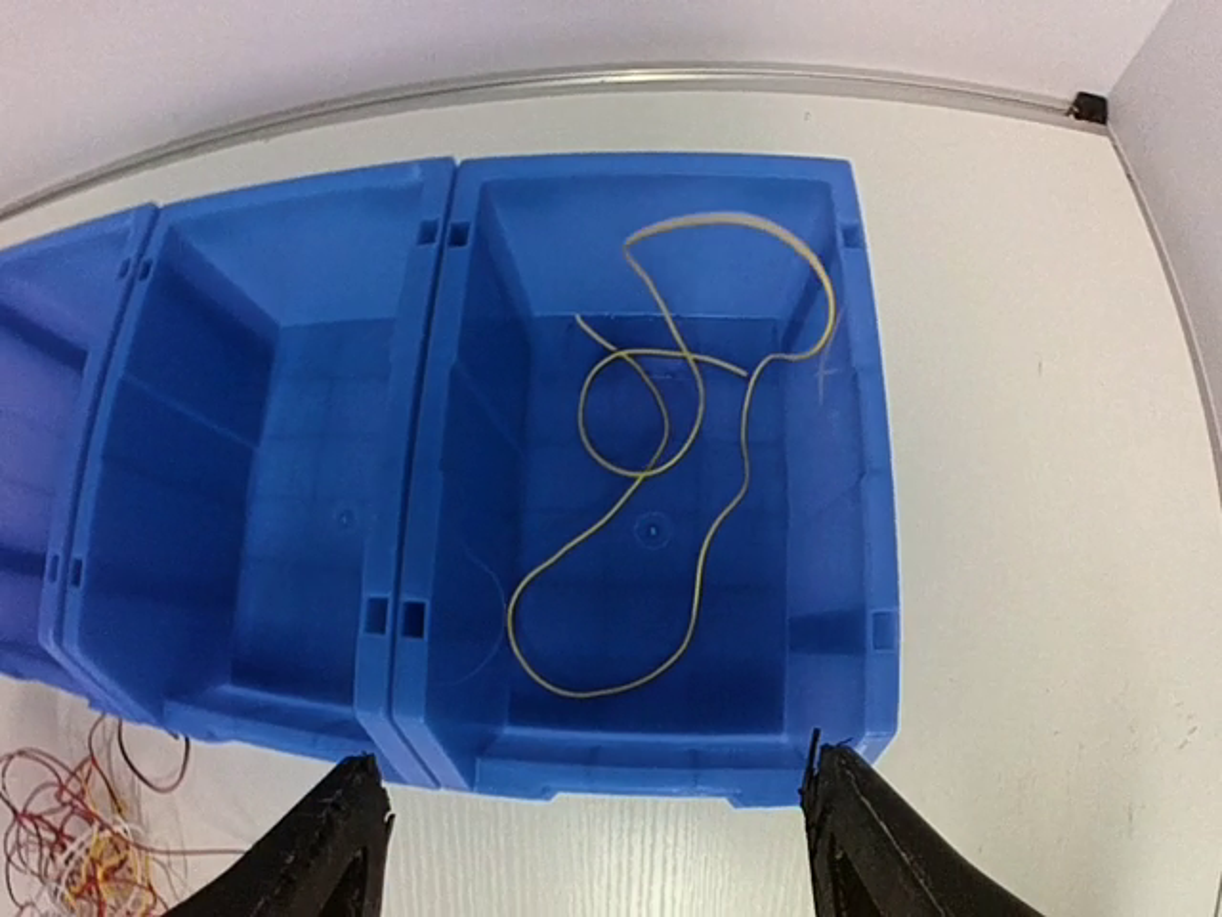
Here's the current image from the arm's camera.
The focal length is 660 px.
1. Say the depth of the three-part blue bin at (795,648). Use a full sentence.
Along the camera's viewing axis, the three-part blue bin at (795,648) is 27cm out.
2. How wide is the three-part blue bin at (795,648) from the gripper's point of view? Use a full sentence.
In reality, the three-part blue bin at (795,648) is 15cm wide.
